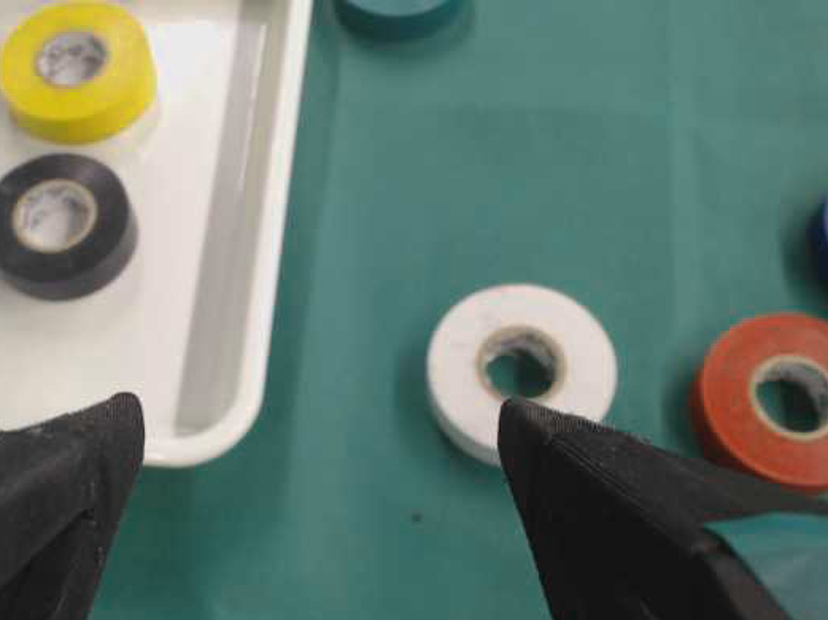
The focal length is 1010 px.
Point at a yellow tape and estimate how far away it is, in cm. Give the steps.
Location: (77, 75)
Endpoints: (2, 91), (150, 54)
Span in pixels = sqrt((150 - 2)**2 + (91 - 54)**2) = 153 px
Actual span ~ 7.3 cm
Distance = focal length * actual span / span in pixels = 1010 * 7.3 / 153 = 48.2 cm
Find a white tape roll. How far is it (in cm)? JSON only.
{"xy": [510, 318], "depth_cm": 43.1}
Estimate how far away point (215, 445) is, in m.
0.390
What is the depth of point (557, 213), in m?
0.471
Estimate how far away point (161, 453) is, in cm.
38.9
